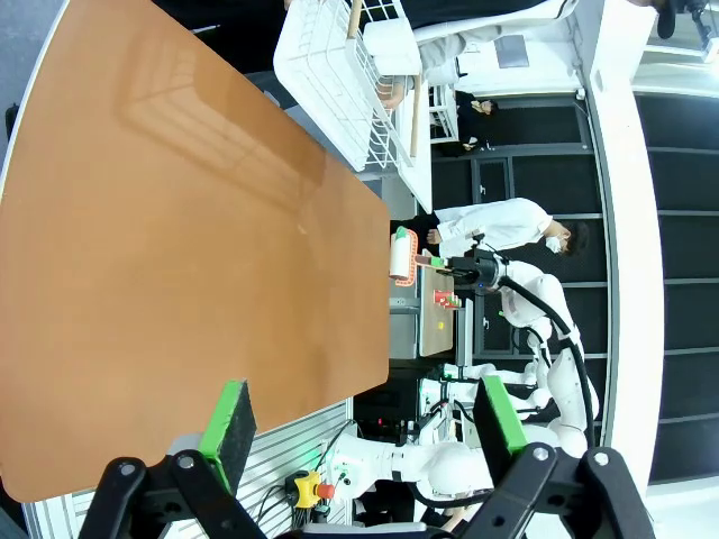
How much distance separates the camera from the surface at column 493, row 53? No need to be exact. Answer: I'd estimate 136 inches.
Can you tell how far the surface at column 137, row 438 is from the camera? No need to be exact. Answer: Around 16 inches.
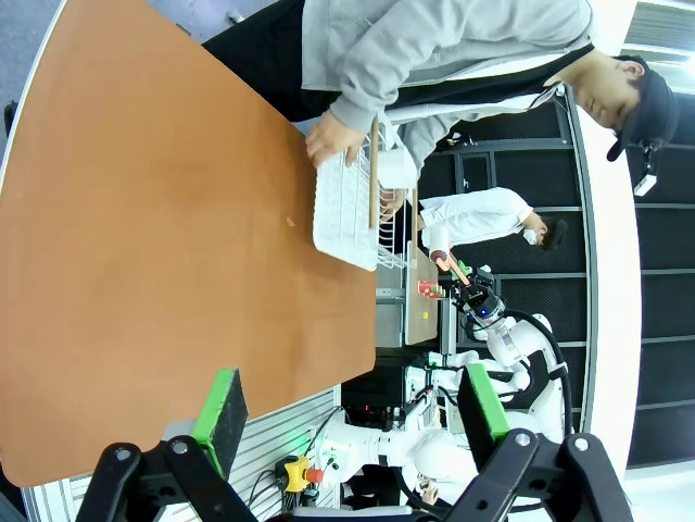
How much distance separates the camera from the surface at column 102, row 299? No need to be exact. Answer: I'd estimate 15 inches.
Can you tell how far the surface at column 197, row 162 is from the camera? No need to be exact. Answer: Around 21 inches.
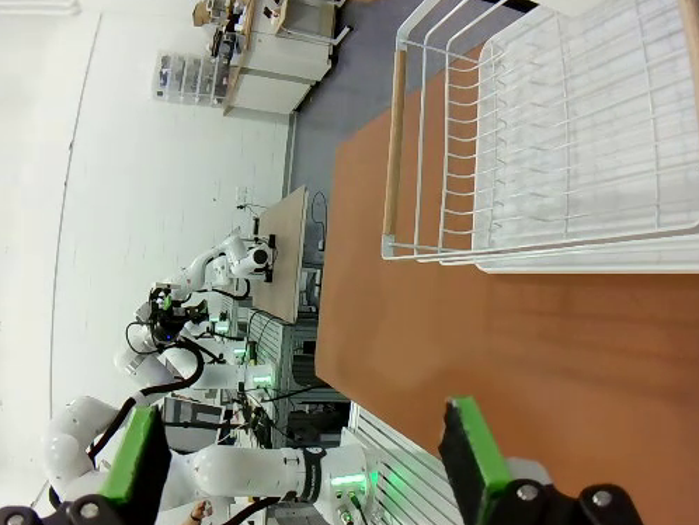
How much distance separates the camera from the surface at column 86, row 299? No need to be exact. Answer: I'd estimate 196 inches.
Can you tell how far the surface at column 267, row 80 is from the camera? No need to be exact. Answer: Around 195 inches.
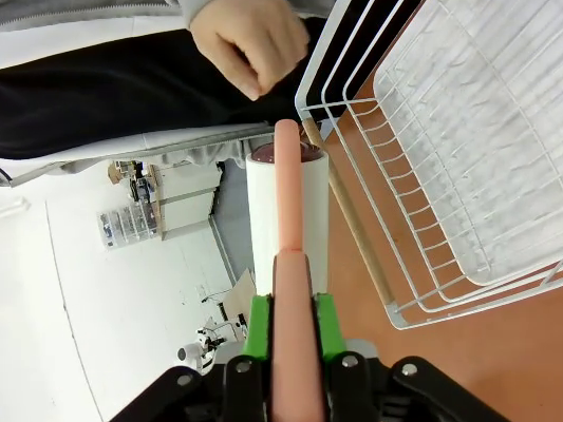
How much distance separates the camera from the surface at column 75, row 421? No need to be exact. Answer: I'd estimate 161 inches.
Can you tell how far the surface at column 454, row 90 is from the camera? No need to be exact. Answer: Around 16 inches.
